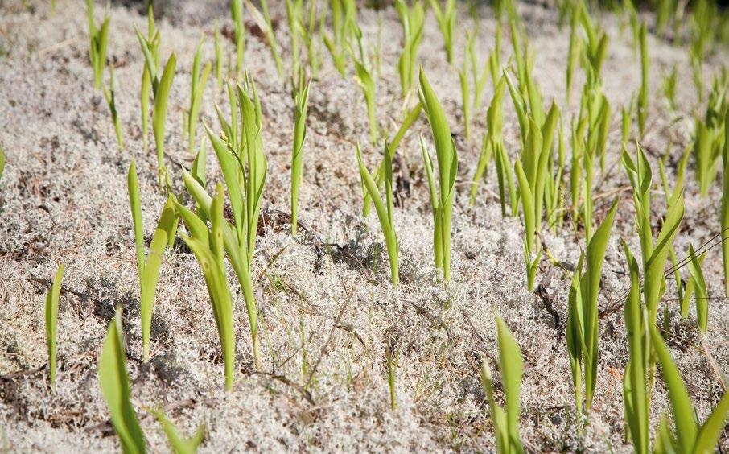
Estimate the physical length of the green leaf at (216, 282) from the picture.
11.3 cm.

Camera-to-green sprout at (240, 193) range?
49.6 cm.

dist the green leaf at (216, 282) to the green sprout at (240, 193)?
7.1 cm.

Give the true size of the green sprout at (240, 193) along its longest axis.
17.5 cm.

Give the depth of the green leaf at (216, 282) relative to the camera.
44.7 cm.

